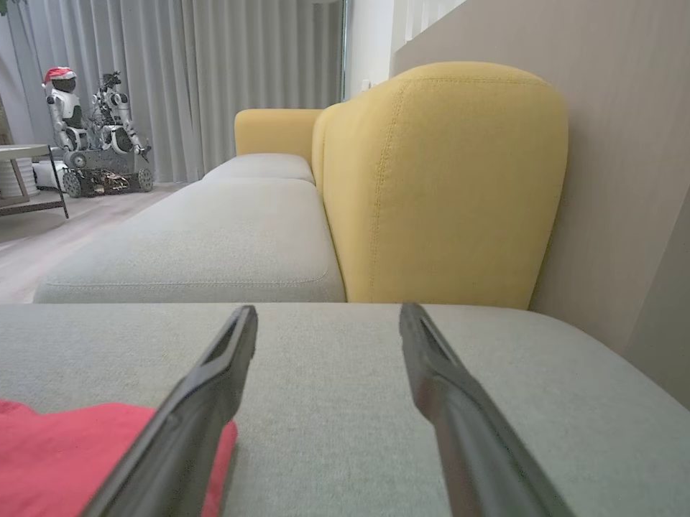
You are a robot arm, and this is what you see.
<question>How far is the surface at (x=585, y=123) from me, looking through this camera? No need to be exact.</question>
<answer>0.6 metres</answer>
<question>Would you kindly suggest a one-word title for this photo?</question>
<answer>Sofa</answer>
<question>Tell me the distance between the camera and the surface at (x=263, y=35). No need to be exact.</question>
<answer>3.3 metres</answer>
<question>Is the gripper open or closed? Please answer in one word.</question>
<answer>Open</answer>
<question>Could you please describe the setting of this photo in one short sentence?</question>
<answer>It is an indoor room with a long sofa, a pale floor and grey curtains.</answer>
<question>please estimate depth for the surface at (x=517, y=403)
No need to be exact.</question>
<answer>0.3 metres</answer>
